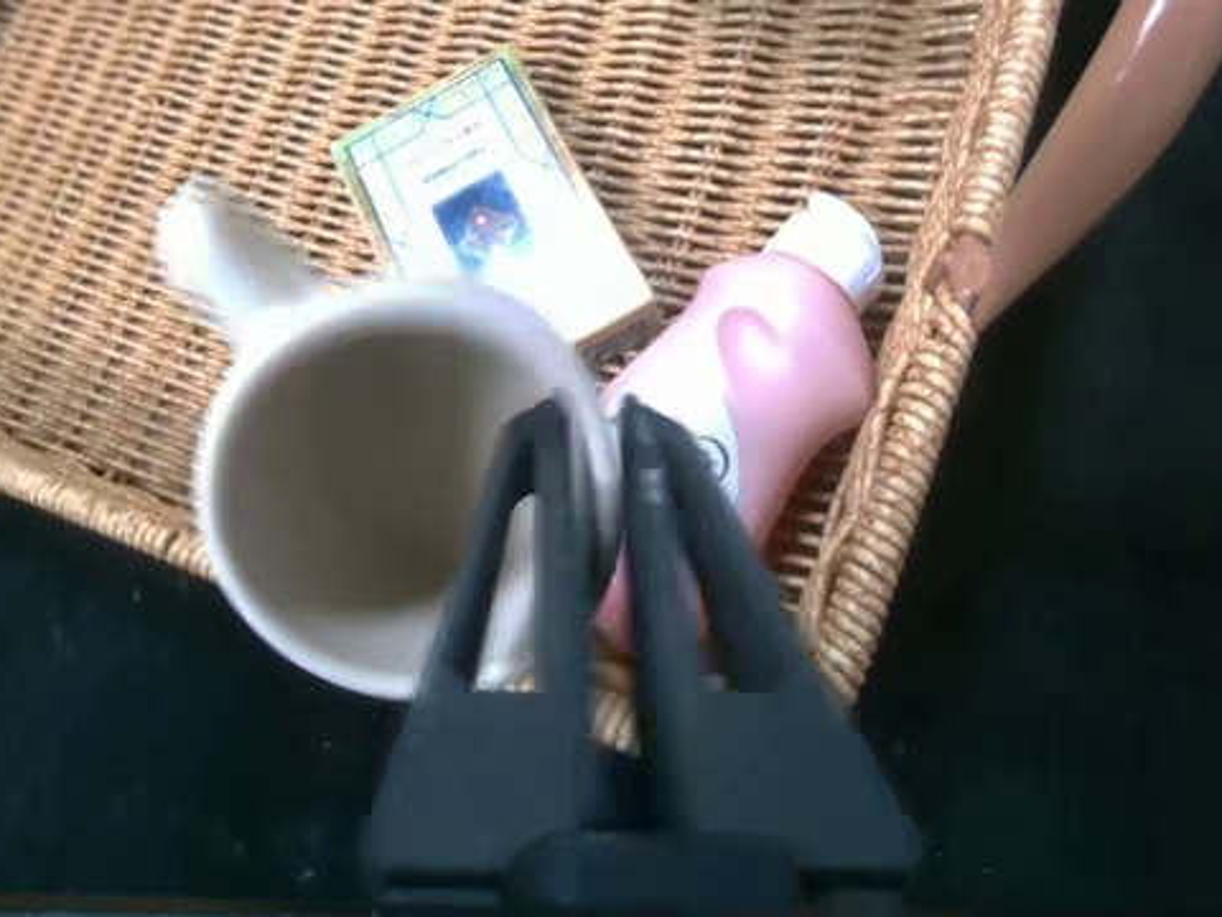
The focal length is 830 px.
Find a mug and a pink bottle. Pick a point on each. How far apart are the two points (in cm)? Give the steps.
Mug: at (385, 370), depth ≈ 11.6 cm
Pink bottle: at (752, 370), depth ≈ 17.2 cm
Difference in the image plane ≈ 6.7 cm
Depth difference = 17.2 - 11.6 = 5.6 cm
Straight-line distance = sqrt(difference in the image plane^2 + depth difference^2) = sqrt(6.7^2 + 5.6^2) = 8.7 cm
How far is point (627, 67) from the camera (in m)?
0.233
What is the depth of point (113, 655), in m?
0.250
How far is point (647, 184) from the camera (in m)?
0.223
